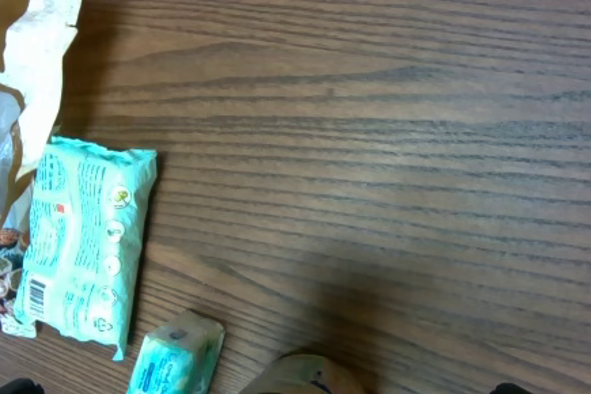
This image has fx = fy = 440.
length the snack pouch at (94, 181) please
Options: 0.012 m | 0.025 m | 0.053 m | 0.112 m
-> 0.112 m
